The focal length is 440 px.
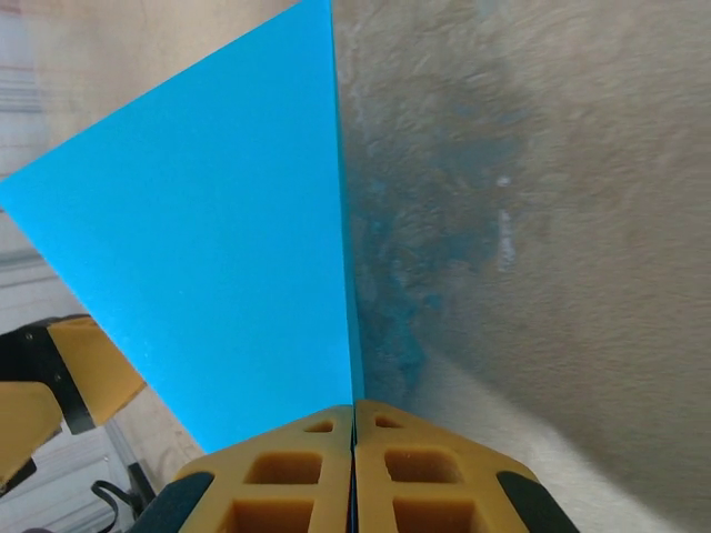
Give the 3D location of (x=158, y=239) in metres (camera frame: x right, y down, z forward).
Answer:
(-0.052, -0.007, 0.116)

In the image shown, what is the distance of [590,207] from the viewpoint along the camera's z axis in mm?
75

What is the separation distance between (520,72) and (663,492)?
0.08m

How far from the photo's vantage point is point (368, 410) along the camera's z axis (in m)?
0.09

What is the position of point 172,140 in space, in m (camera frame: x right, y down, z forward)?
(-0.045, -0.031, 0.108)

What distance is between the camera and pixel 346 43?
0.11 metres

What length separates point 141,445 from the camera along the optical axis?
45.0cm

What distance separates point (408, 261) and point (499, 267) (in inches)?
1.00

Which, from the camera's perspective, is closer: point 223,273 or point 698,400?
point 698,400

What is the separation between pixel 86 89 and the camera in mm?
316

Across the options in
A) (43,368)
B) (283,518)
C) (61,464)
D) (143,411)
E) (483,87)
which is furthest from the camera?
(61,464)

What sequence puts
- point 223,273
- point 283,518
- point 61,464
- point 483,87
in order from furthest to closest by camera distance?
1. point 61,464
2. point 223,273
3. point 483,87
4. point 283,518

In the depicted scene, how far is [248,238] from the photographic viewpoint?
11.2 centimetres

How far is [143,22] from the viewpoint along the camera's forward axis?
0.21 metres

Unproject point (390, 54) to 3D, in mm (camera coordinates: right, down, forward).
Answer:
(9, -48, 101)

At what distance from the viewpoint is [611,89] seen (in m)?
0.07

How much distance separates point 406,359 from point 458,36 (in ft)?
0.26

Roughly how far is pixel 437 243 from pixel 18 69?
589 mm

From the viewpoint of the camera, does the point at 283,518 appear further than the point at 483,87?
No

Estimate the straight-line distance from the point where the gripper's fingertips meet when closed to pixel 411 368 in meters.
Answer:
0.03

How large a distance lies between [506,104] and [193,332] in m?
0.10

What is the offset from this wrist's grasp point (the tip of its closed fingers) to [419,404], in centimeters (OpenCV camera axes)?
(1.7, 0.4, 2.4)

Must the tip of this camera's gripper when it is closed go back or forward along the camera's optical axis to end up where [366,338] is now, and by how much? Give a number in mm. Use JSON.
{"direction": "forward", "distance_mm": 36}

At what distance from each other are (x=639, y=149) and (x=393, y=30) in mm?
59

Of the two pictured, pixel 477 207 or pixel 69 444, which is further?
pixel 69 444

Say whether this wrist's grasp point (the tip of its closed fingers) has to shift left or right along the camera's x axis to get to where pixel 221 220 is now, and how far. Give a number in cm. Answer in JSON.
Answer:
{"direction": "left", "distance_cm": 3.4}

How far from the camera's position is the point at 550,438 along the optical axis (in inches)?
3.55
